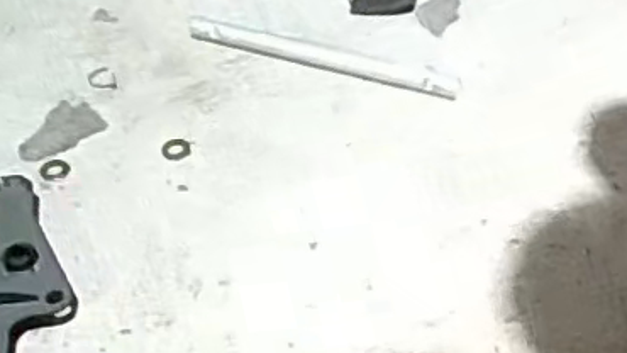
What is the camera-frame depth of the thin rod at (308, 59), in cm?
85.1
